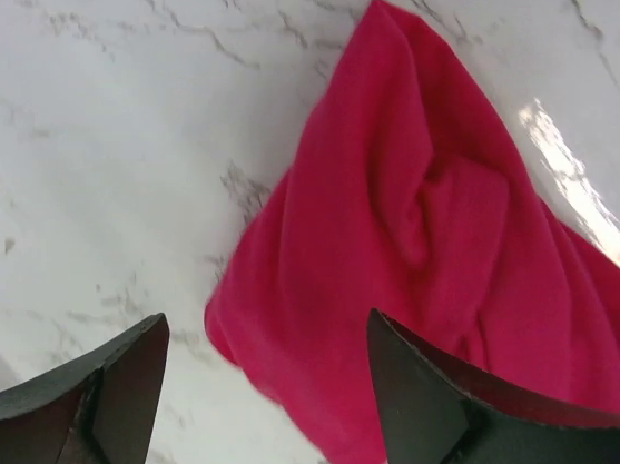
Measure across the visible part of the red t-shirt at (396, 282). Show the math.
True size: about 14.5 cm
Opposite edges: (257, 389), (530, 181)
Size in the image = sqrt((530 - 257)^2 + (389 - 181)^2) = 343 px
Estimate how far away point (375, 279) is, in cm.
17.1
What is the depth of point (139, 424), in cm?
11.6
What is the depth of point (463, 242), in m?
0.159
